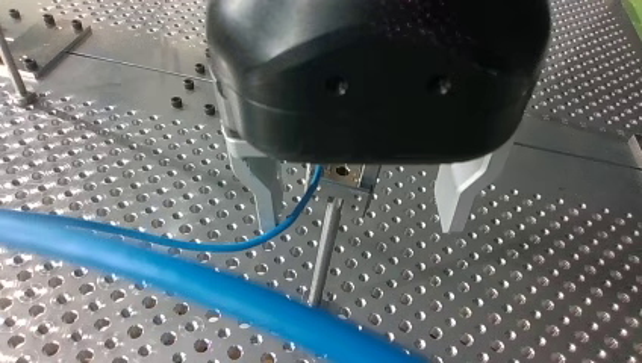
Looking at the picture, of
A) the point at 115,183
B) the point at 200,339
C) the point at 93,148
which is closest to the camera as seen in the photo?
the point at 200,339

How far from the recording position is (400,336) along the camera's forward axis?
29.1cm

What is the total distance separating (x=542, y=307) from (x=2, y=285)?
35.1 centimetres

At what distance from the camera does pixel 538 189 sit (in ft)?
1.331

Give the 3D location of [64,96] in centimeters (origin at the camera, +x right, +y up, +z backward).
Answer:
(-23.1, 8.5, -41.0)

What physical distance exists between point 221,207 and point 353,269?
109 millimetres

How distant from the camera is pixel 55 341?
26.3 centimetres

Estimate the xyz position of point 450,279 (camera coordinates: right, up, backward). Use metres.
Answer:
(0.089, -0.062, -0.327)

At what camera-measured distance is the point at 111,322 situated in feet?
0.901

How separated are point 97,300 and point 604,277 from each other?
0.355 m

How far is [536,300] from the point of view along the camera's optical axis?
0.324 meters

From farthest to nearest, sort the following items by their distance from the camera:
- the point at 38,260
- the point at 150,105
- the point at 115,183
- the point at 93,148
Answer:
the point at 150,105, the point at 93,148, the point at 115,183, the point at 38,260

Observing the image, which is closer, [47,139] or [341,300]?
[341,300]

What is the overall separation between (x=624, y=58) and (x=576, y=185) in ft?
0.983

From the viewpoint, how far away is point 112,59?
45.7 centimetres

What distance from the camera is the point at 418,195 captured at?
381 mm

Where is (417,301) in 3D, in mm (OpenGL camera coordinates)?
(62, -74, -310)

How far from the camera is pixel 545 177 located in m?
0.419

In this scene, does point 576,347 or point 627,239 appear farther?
point 627,239

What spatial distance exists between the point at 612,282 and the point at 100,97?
1.471 ft

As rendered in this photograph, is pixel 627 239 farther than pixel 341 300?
Yes

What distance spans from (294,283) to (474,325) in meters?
0.122

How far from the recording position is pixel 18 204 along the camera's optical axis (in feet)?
1.062
